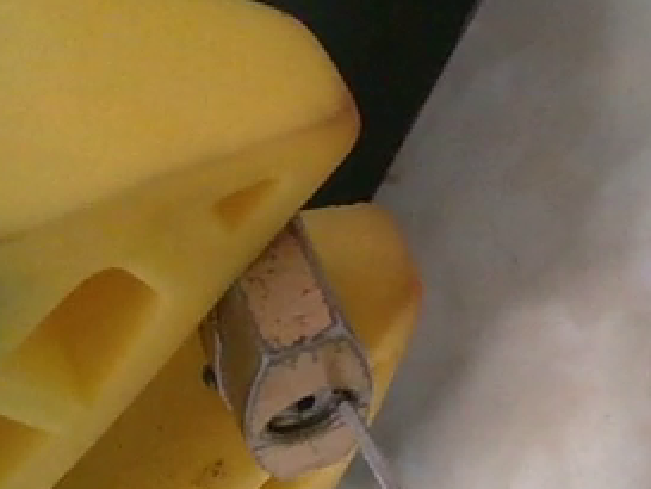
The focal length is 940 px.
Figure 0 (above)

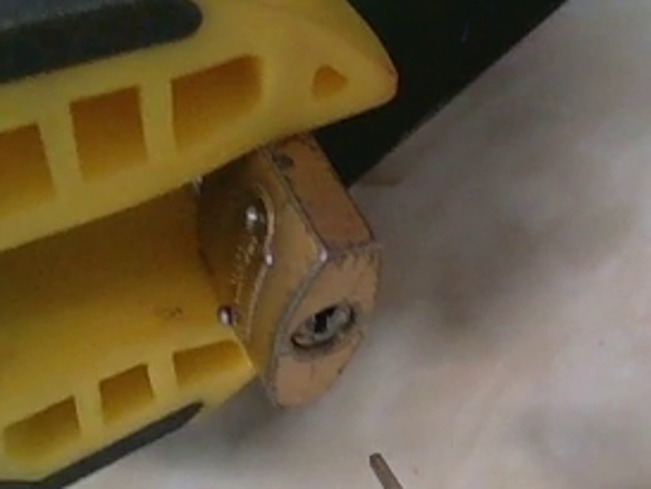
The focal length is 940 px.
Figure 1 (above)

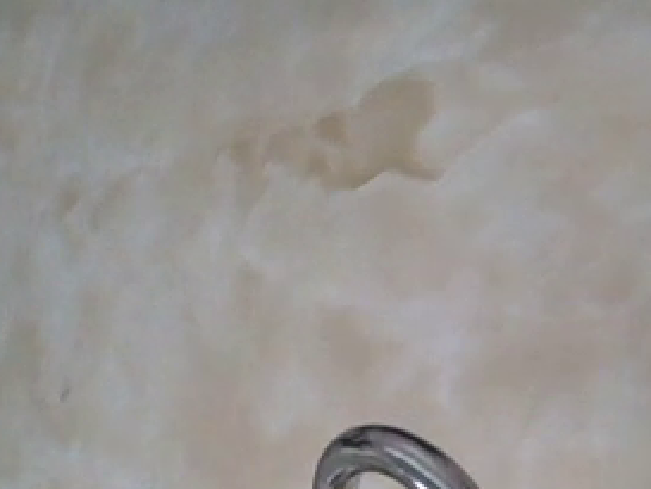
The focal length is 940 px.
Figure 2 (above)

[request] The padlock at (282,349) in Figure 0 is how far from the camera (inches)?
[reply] The depth is 3.3 in.
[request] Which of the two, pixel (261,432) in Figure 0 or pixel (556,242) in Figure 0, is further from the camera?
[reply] Pixel (556,242) in Figure 0, it's more distant.
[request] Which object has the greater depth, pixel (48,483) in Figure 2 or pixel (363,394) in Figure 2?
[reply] Pixel (48,483) in Figure 2, by depth.
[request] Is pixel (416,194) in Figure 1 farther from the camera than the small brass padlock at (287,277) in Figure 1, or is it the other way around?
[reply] Probably pixel (416,194) in Figure 1.
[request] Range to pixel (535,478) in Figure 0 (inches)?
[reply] 4.8 in or so.
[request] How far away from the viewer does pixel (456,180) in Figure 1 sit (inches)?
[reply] Somewhere near 6.6 in.
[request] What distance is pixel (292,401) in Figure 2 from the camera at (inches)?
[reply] Its depth is about 9.6 in.
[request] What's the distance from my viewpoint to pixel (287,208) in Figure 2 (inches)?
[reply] 10.1 in, roughly.
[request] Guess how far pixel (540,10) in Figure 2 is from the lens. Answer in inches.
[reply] The camera is 8.0 in from pixel (540,10) in Figure 2.
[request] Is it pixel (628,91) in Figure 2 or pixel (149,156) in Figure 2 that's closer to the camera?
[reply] The nearer one is pixel (628,91) in Figure 2.
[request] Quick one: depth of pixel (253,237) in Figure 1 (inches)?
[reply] Estimated at 4.6 in.
